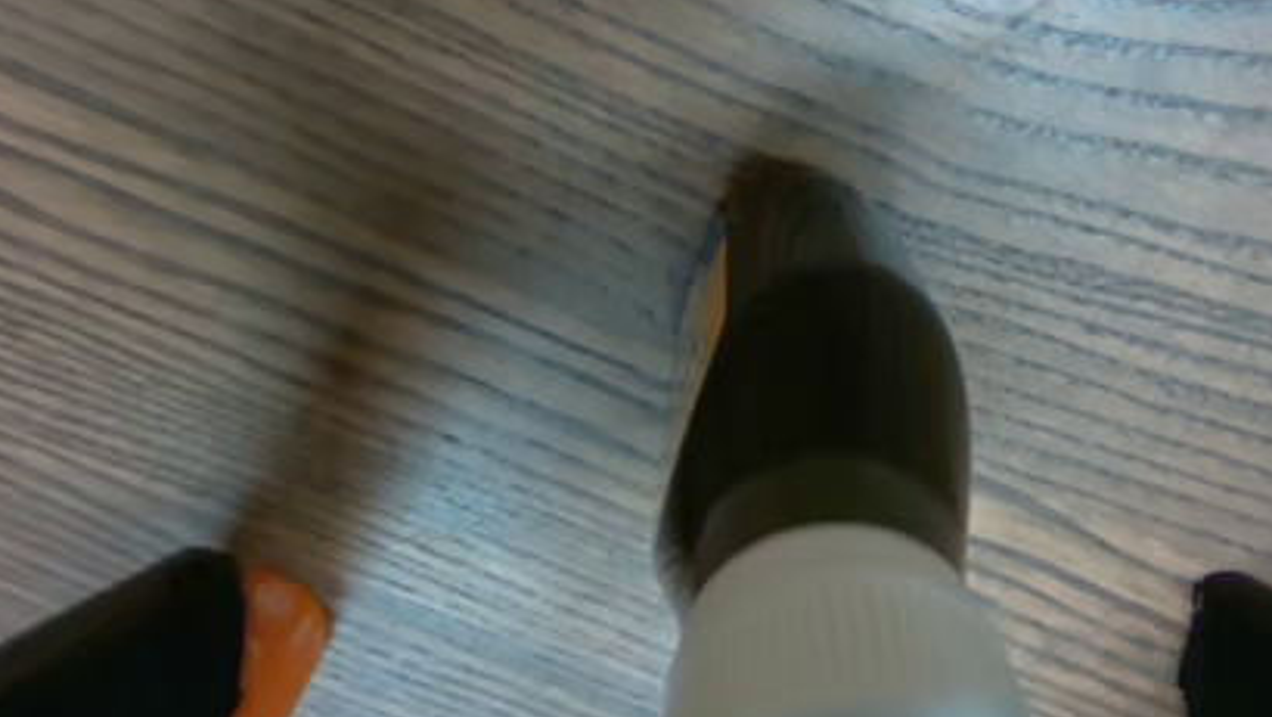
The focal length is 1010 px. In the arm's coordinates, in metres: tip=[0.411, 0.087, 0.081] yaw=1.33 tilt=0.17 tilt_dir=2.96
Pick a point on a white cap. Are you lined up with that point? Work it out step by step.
White cap: at (842, 671)
Spot straight below the gripper: (703, 608)
Error right in the picture ≈ 0.010 m
Error up in the picture ≈ 0.010 m (measured in the arm's xy plane; from this camera angle, the point appears below the landing spot)
Picture right, in the arm's axes = (cos(yaw), sin(yaw)) = (cos(1.33), sin(1.33)) = (0.238, 0.971)
Picture up, in the arm's axes = (-sin(yaw), cos(yaw)) = (-0.971, 0.238)
Move = error right × picture right + error up × picture up = 0.010 × (0.238, 0.971) + 0.010 × (-0.971, 0.238) = (-0.007, 0.012) m
New position = tip + move = (0.411, 0.087) + (-0.007, 0.012) = (0.404, 0.099) m
Length of the move = √((-0.007)² + 0.012²) = 0.014 m
Lined up (within 0.02 m)? 0.014 < 0.02, so yes
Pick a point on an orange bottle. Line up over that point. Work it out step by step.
Orange bottle: at (277, 653)
Spot straight below the gripper: (703, 608)
Error right in the picture ≈ -0.079 m
Error up in the picture ≈ -0.065 m
Picture right, in the arm's axes = (cos(yaw), sin(yaw)) = (cos(1.33), sin(1.33)) = (0.238, 0.971)
Picture up, in the arm's axes = (-sin(yaw), cos(yaw)) = (-0.971, 0.238)
Move = error right × picture right + error up × picture up = -0.079 × (0.238, 0.971) + (-0.065) × (-0.971, 0.238) = (0.044, -0.092) m
New position = tip + move = (0.411, 0.087) + (0.044, -0.092) = (0.455, -0.005) m
Length of the move = √(0.044² + (-0.092)²) = 0.102 m
Already lined up (within 0.02 m)? 0.102 ≥ 0.02, so no
